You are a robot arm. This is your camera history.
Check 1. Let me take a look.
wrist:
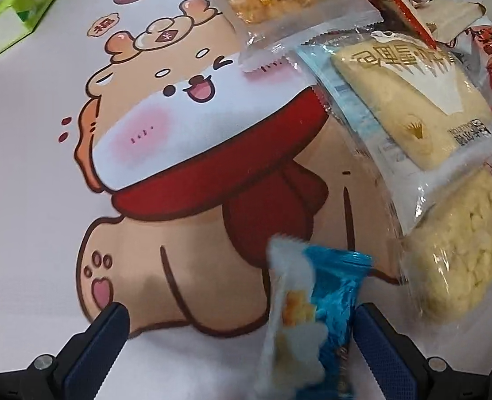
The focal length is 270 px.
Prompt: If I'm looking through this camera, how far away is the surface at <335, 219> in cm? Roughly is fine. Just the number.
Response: 14

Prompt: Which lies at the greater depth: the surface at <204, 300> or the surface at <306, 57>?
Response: surface at <306, 57>

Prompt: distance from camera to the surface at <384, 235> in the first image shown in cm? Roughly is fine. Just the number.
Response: 13

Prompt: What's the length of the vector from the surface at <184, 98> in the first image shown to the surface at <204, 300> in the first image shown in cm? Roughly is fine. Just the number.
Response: 12

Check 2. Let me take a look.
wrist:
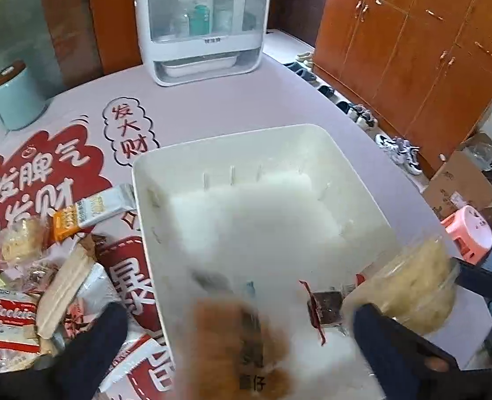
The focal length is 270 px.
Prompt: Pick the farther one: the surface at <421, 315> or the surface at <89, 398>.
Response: surface at <421, 315>

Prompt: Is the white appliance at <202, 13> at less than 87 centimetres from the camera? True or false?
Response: true

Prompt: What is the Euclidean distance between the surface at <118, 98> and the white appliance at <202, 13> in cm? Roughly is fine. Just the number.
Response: 25

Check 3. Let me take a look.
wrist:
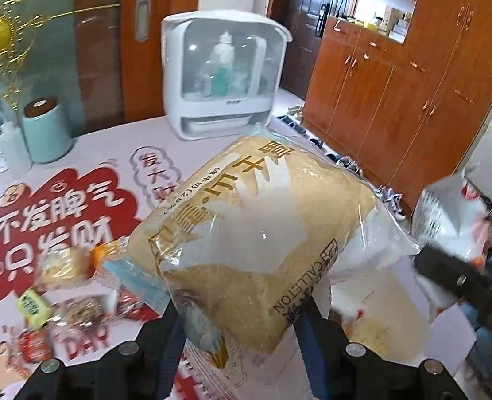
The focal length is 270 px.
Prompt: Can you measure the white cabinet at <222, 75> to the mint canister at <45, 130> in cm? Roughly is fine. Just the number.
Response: 41

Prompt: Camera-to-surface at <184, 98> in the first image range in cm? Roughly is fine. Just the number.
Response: 16

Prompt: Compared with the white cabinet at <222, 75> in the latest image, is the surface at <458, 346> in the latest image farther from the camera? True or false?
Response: false

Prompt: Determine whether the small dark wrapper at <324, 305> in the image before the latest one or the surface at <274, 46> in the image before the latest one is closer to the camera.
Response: small dark wrapper at <324, 305> in the image before the latest one

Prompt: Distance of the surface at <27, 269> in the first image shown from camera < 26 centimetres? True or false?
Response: true

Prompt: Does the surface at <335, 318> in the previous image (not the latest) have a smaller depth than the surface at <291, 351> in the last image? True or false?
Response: false

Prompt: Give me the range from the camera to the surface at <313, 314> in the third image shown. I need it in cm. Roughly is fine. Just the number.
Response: 9

